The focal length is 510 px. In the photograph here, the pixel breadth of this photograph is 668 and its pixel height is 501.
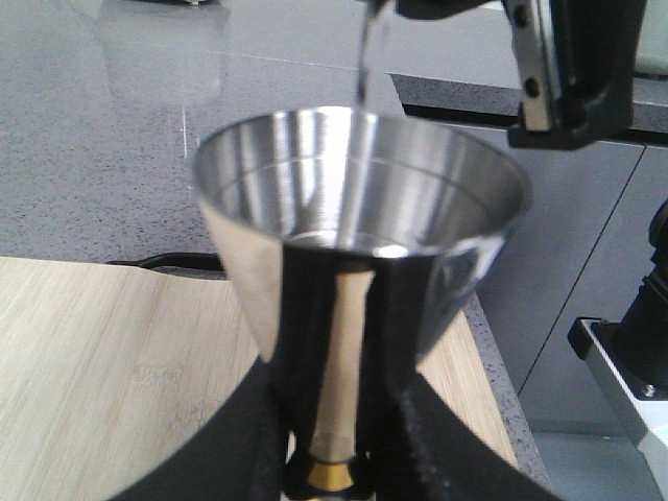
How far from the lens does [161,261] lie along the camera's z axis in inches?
11.84

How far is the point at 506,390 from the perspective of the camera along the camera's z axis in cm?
26.6

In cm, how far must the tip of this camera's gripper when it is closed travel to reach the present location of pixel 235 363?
12.9

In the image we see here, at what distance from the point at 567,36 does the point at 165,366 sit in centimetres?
19.9

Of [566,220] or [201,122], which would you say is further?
[566,220]

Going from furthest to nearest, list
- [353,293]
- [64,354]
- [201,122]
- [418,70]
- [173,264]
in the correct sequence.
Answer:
1. [418,70]
2. [201,122]
3. [173,264]
4. [64,354]
5. [353,293]

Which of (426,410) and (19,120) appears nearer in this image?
(426,410)

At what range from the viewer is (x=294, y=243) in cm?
6.2

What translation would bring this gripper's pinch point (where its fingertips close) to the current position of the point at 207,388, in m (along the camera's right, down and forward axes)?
(-0.054, 0.035, 0.105)

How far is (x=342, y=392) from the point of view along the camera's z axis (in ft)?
0.25

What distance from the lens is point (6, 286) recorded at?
25.4 centimetres

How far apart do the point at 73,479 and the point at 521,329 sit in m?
0.96

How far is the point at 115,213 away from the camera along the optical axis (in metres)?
0.35

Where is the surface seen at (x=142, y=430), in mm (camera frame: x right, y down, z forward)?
(-75, 78, 202)

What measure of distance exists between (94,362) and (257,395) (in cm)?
17.3

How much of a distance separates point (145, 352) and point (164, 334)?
0.49 inches

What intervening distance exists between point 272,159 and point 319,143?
1.2 cm

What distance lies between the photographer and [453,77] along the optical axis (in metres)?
0.72

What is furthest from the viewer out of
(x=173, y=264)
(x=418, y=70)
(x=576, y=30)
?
(x=418, y=70)

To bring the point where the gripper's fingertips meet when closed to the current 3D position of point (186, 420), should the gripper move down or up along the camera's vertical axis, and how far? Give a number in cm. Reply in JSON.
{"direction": "down", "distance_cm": 4.3}

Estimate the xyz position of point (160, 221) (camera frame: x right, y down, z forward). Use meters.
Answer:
(-0.117, -0.005, 0.347)

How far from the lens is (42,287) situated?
0.843ft

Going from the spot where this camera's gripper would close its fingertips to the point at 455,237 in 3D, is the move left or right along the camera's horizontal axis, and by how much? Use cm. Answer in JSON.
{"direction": "right", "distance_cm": 2.6}

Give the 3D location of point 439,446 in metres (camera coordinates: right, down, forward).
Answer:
(0.015, 0.030, 0.071)

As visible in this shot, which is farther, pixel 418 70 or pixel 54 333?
pixel 418 70

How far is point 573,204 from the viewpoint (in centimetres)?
84.4

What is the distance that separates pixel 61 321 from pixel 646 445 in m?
0.40
